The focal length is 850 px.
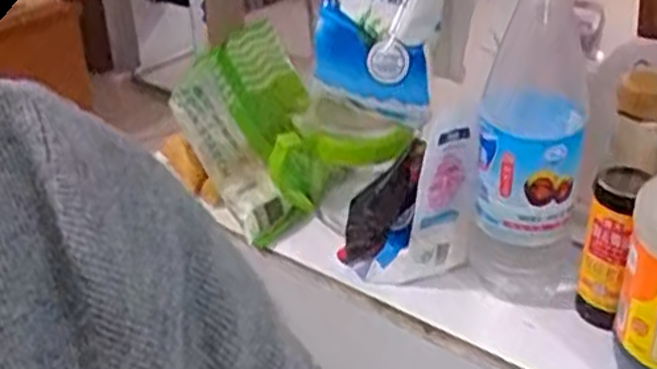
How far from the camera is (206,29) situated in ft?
2.537

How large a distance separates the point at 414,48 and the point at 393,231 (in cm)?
13.2

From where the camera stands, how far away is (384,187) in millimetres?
578

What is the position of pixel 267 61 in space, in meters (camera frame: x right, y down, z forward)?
(-0.051, -0.103, 0.713)

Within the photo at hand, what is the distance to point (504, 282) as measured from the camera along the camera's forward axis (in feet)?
1.979

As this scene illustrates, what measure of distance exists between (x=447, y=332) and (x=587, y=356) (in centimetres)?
9.3

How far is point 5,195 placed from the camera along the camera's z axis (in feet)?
0.702

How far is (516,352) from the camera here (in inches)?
22.16

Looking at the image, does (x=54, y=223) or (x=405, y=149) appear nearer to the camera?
(x=54, y=223)

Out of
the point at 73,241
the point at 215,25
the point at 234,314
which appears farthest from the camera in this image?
the point at 215,25

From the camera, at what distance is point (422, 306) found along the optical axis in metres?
0.605

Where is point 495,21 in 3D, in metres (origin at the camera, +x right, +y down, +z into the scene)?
(0.117, -0.115, 0.589)

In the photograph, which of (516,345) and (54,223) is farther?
(516,345)

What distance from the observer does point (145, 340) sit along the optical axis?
0.207 meters

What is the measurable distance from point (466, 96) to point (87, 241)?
481 millimetres

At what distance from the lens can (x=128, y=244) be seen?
216 millimetres

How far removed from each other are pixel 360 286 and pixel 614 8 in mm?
267

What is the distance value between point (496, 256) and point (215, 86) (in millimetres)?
266

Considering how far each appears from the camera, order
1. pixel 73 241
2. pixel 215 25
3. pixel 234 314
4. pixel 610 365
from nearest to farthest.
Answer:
pixel 73 241, pixel 234 314, pixel 610 365, pixel 215 25

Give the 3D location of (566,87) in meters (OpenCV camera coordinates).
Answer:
(0.156, -0.064, 0.550)

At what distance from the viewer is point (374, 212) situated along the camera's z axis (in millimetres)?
599

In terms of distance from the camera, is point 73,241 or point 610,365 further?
point 610,365
